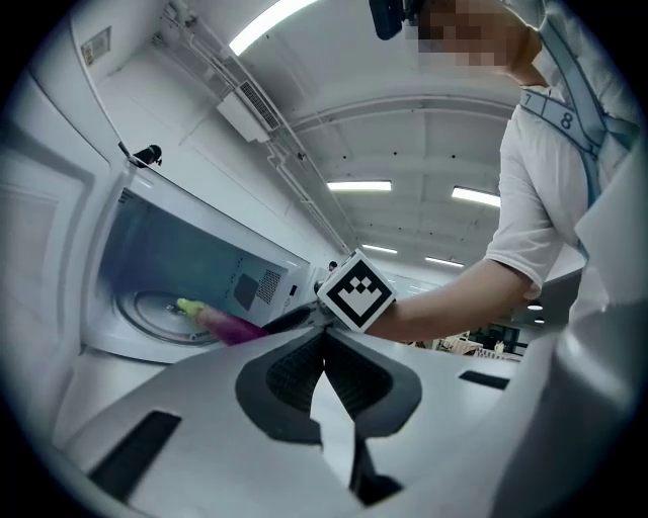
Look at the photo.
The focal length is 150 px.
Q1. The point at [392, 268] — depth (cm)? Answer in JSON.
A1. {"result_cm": 581.9}

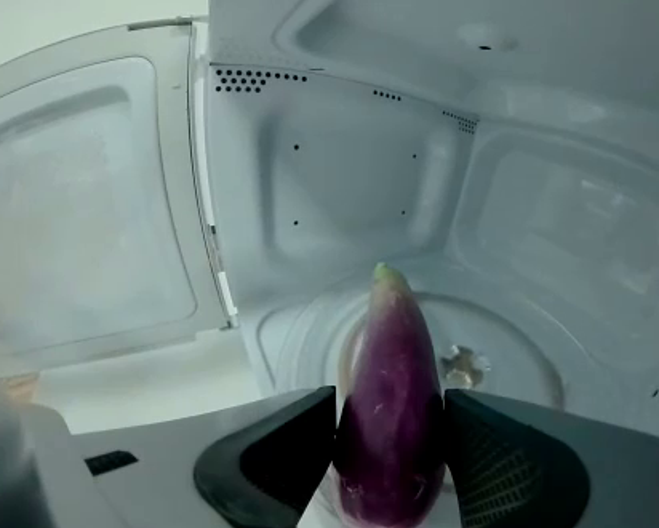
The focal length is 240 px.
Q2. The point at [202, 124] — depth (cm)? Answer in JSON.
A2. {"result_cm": 14.0}

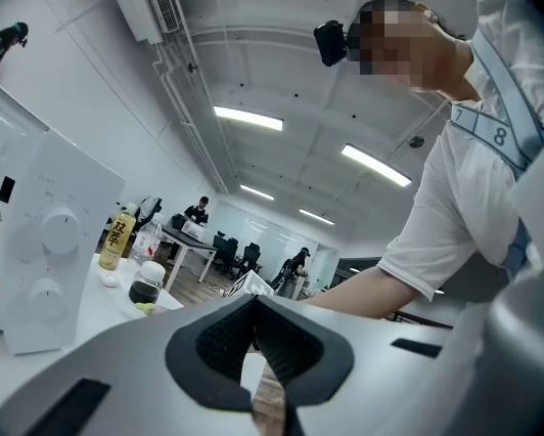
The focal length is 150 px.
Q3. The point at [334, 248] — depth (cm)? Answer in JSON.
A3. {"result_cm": 587.0}

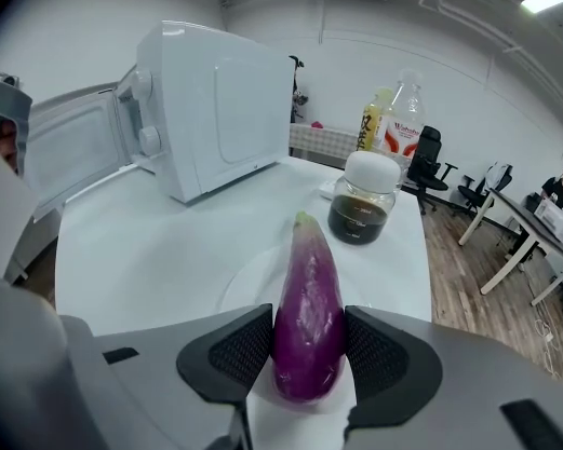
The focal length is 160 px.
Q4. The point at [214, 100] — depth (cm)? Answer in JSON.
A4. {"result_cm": 20.4}

